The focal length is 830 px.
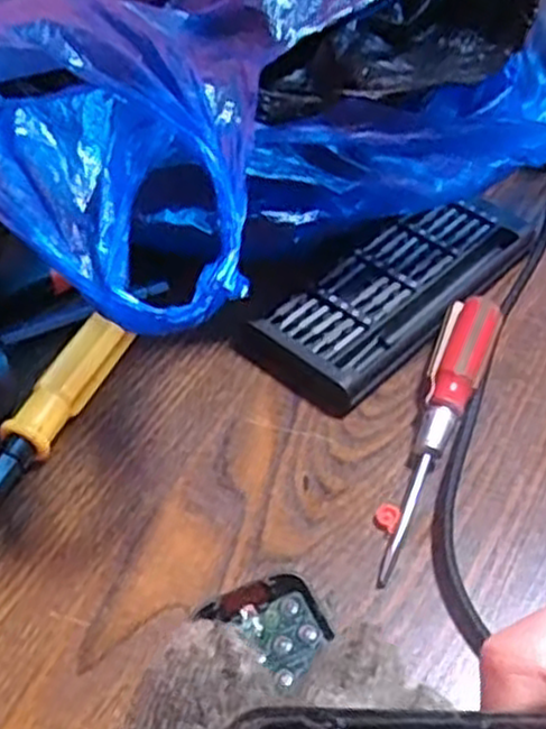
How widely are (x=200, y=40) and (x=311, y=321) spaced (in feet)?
0.42

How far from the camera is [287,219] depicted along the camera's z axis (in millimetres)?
350

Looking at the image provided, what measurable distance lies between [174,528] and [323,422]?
0.08m

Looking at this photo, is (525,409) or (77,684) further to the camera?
(525,409)

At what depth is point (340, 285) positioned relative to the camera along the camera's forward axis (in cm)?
39.5

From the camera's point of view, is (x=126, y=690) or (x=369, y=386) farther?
(x=369, y=386)

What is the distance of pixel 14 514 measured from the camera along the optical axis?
32.8 centimetres

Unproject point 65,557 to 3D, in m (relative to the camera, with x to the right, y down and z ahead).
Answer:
(-0.076, 0.072, 0.314)

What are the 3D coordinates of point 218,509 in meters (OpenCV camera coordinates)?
(-0.021, 0.057, 0.328)

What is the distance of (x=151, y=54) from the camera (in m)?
0.30

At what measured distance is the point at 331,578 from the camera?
30.5cm

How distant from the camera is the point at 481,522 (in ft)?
1.05

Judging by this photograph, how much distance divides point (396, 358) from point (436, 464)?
0.193 ft

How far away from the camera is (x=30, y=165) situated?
27.9 centimetres

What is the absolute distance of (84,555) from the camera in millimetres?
314

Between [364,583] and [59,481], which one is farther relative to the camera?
[59,481]

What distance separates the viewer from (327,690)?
15.4 cm

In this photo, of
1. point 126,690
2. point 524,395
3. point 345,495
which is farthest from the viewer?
point 524,395

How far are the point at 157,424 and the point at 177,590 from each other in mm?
79

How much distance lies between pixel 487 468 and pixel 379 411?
53 millimetres

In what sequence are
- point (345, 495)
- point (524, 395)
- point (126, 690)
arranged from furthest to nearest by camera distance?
point (524, 395) > point (345, 495) > point (126, 690)

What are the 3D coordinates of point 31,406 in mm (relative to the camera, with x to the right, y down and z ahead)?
(-94, 17, 340)

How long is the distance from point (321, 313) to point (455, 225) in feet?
0.32
